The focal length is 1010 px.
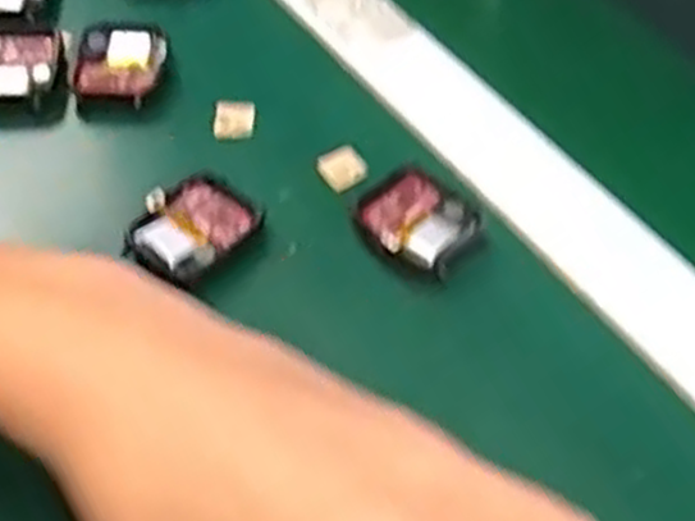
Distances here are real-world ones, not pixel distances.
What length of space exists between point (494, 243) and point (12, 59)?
0.709ft

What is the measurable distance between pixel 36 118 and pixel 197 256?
10.1 cm

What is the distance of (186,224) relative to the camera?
372 millimetres

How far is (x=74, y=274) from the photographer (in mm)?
275

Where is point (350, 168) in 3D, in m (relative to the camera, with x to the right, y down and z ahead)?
(0.001, -0.037, 0.400)

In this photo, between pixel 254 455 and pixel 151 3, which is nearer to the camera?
pixel 254 455

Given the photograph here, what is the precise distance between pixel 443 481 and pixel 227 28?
27.3cm

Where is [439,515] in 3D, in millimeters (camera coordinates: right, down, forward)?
(21, 58, 231)

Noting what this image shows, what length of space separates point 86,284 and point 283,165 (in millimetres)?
146

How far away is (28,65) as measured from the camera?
1.393 ft

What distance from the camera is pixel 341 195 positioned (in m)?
0.392

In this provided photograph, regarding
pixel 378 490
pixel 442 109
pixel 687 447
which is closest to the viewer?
pixel 378 490

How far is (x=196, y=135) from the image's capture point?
415 mm

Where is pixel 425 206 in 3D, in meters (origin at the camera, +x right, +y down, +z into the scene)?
(0.029, -0.020, 0.376)

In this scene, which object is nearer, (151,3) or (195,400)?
(195,400)

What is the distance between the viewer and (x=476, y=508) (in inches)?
9.35

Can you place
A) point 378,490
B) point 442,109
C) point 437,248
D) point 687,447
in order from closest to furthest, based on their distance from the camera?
point 378,490, point 687,447, point 437,248, point 442,109

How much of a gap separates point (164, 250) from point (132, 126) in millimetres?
83

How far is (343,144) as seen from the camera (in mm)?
408

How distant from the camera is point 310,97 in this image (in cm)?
41.9

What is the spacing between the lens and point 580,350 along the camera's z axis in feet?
1.136
